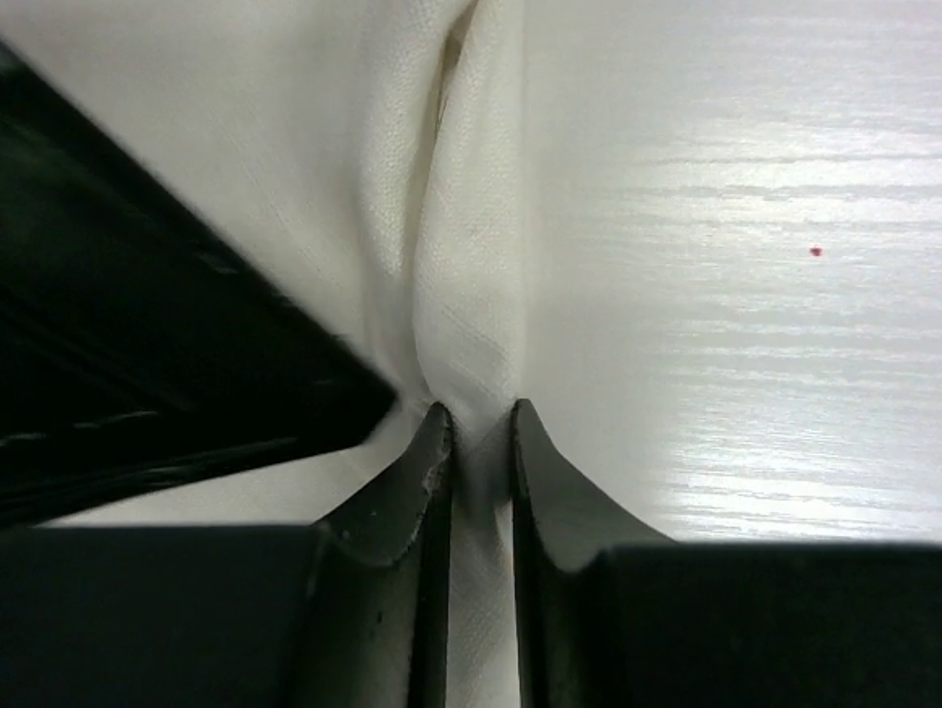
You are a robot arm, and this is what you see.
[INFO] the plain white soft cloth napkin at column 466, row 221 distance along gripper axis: 3.5 centimetres.
